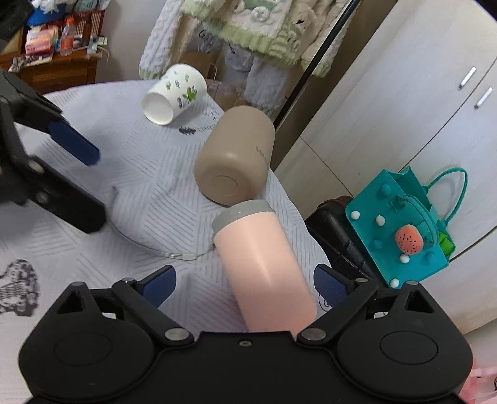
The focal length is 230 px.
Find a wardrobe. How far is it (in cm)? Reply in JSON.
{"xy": [415, 101], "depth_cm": 47.9}
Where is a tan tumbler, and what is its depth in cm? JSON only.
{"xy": [232, 164], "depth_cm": 20.5}
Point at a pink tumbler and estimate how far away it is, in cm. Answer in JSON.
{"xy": [275, 299], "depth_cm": 16.4}
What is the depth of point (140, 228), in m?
0.199
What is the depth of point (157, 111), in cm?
26.9
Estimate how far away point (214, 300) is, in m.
0.193
